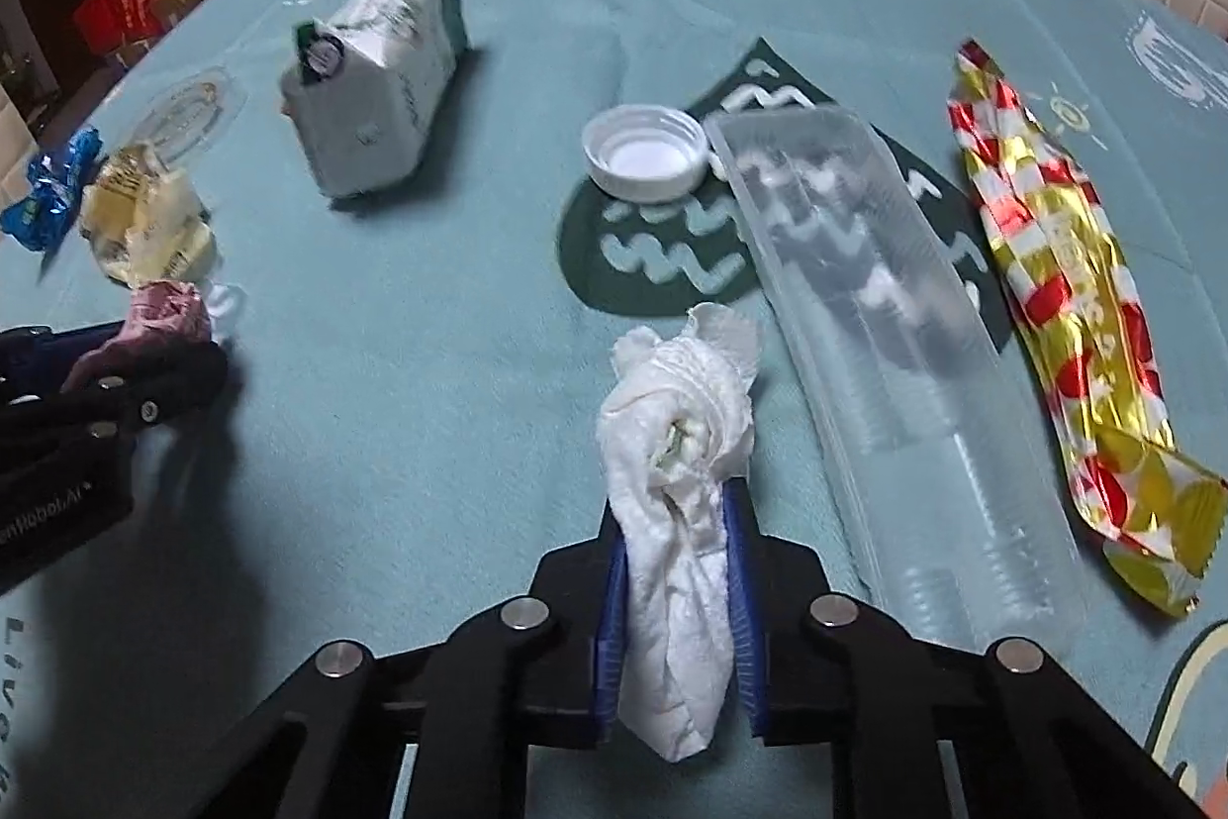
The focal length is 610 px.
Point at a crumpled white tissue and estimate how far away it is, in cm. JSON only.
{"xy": [683, 454], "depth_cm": 11.1}
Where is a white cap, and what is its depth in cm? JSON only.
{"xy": [645, 153], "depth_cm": 19.8}
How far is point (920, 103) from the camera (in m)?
0.233
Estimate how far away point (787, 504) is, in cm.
13.9
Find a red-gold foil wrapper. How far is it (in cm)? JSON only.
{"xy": [1074, 305], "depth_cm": 14.7}
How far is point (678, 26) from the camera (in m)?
0.257
